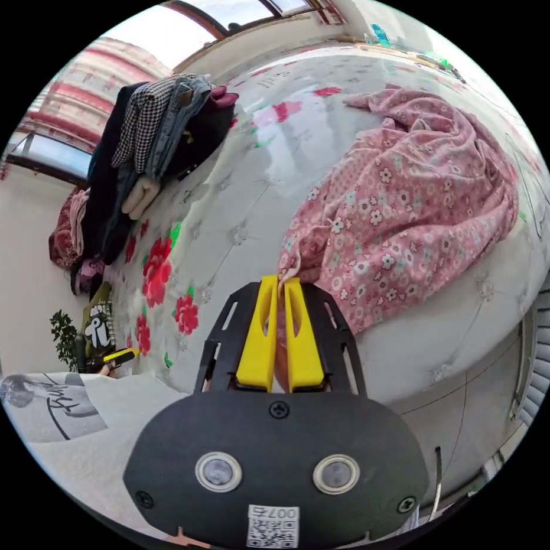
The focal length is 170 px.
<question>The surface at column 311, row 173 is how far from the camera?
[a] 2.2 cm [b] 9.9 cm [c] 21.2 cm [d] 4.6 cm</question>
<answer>c</answer>
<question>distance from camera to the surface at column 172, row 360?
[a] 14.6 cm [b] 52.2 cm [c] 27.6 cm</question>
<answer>c</answer>
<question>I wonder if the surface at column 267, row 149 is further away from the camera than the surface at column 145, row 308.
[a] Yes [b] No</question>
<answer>b</answer>
